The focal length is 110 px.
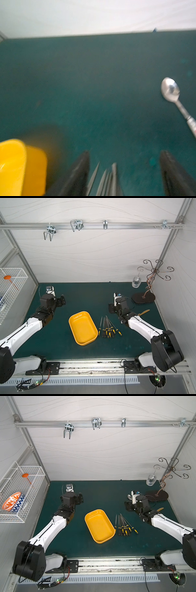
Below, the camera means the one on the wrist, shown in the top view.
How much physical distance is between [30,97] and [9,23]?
464 millimetres

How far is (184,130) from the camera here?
0.207 meters

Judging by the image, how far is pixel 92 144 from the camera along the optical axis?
263 millimetres

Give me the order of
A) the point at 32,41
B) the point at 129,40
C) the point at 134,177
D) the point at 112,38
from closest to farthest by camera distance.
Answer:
the point at 134,177
the point at 129,40
the point at 112,38
the point at 32,41

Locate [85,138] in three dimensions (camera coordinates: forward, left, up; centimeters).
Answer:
(27.6, 2.6, -9.0)

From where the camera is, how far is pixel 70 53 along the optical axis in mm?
463

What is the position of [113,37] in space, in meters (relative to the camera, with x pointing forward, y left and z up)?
(0.438, -0.066, 0.230)

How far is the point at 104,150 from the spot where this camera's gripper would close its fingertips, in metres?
0.164

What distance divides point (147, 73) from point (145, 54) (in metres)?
0.077

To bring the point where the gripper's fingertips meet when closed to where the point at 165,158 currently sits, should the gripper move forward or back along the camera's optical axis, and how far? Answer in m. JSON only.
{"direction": "back", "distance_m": 0.023}

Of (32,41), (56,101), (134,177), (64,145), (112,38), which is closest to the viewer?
(134,177)

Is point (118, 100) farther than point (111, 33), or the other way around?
point (111, 33)

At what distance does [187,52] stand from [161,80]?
0.137 m

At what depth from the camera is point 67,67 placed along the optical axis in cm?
42.7

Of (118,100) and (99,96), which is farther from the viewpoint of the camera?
(99,96)

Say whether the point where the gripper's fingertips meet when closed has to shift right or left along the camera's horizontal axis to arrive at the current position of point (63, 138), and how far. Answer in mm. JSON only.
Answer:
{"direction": "left", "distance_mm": 100}

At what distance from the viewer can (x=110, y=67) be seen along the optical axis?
365mm

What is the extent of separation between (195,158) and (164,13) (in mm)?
399

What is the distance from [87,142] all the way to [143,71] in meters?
0.242

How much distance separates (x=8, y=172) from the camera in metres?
0.298

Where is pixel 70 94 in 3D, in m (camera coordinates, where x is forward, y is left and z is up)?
(0.360, 0.079, 0.011)

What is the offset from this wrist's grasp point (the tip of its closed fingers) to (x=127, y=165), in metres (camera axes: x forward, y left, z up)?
(0.124, -0.041, -0.079)

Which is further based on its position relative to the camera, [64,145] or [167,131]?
[64,145]

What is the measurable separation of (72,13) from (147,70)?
0.372 meters

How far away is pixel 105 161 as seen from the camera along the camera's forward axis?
0.235m

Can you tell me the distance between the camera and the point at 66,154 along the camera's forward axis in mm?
271

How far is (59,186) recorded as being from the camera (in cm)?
7.0
